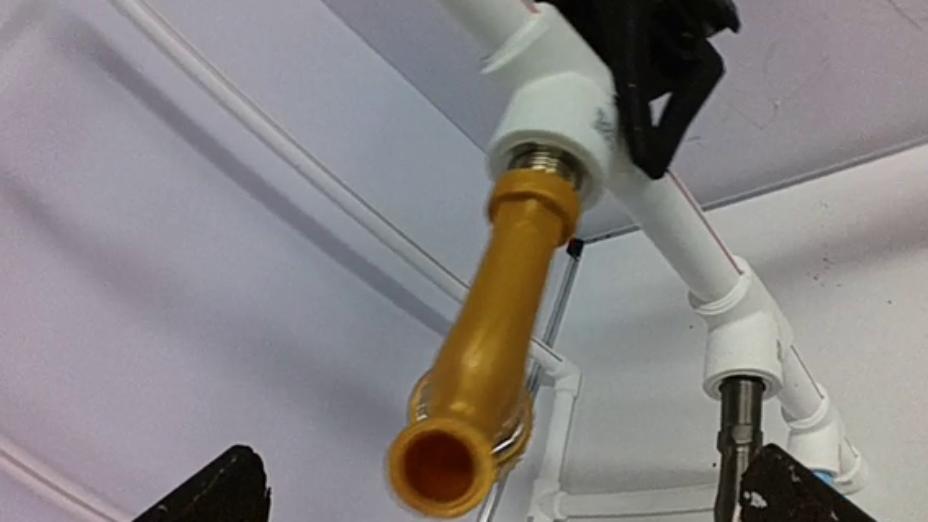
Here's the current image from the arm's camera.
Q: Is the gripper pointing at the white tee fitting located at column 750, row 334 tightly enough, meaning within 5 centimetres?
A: no
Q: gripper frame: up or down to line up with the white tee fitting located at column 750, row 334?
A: down
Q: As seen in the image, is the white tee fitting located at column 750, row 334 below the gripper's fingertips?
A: no
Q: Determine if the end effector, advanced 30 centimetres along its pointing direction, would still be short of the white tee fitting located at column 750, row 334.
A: no
